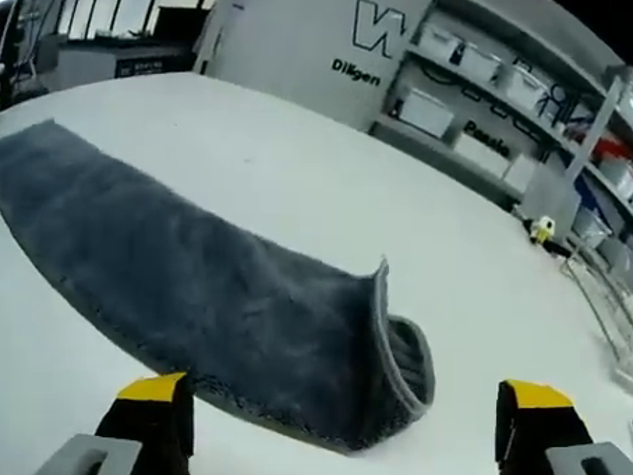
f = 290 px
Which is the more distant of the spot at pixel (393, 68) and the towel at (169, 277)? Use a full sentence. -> Of the spot at pixel (393, 68) and the towel at (169, 277), the one farther from the camera is the spot at pixel (393, 68).
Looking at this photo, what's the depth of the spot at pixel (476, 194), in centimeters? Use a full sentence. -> Looking through the camera, the spot at pixel (476, 194) is about 88.7 cm away.
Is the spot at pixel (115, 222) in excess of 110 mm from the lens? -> Yes.
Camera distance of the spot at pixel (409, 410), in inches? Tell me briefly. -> The depth of the spot at pixel (409, 410) is 6.0 in.
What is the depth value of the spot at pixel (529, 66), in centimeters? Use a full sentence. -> Relative to the camera, the spot at pixel (529, 66) sits at a depth of 175.2 cm.
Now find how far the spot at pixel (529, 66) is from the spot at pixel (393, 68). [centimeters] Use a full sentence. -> The vector from the spot at pixel (393, 68) to the spot at pixel (529, 66) has a length of 125.6 cm.
